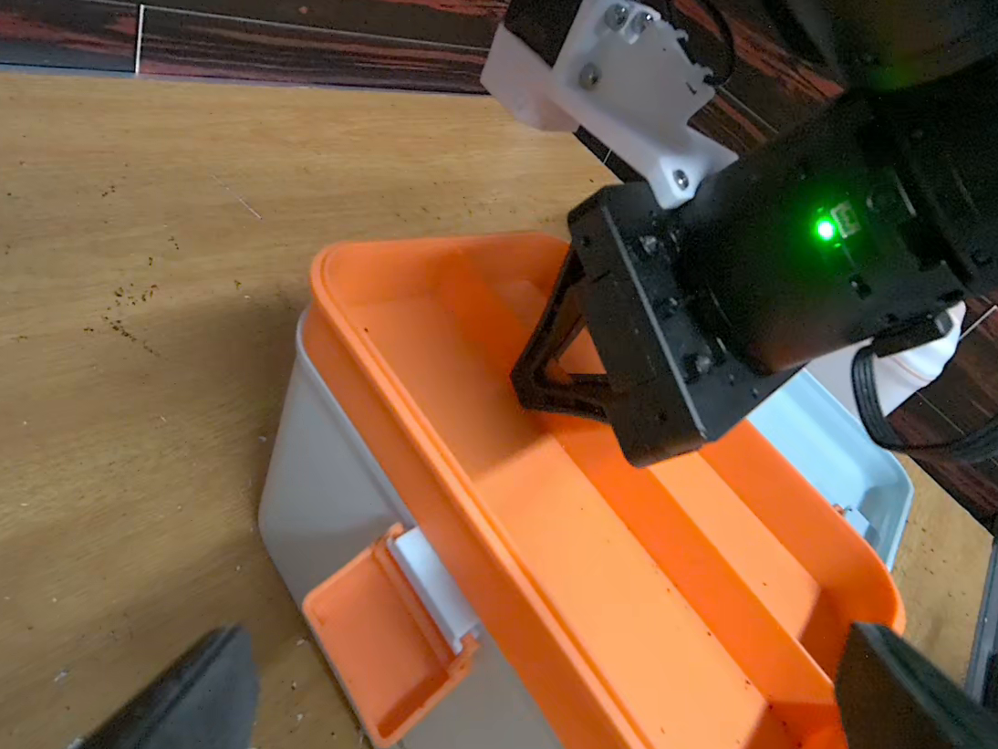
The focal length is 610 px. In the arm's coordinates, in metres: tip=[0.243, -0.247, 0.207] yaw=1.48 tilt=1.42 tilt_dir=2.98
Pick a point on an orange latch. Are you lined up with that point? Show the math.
Orange latch: at (386, 639)
Where the gripper would land if it went straight down: below the image
Gap right in the image ~ -0.005 m
Gap up in the image ~ 0.044 m
Image right, in the arm's axes = (cos(yaw), sin(yaw)) = (cos(1.48), sin(1.48)) = (0.091, 0.996)
Image up, in the arm's axes = (-sin(yaw), cos(yaw)) = (-0.996, 0.091)
Move = gap right * image right + gap up * image up = -0.005 * (0.091, 0.996) + 0.044 * (-0.996, 0.091) = (-0.044, -0.001) m
Target = tip + move = (0.243, -0.247) + (-0.044, -0.001) = (0.199, -0.248) m
Length of the move = sqrt((-0.044)**2 + (-0.001)**2) = 0.044 m
Lined up (within 0.02 m)? 0.044 >= 0.02, so no
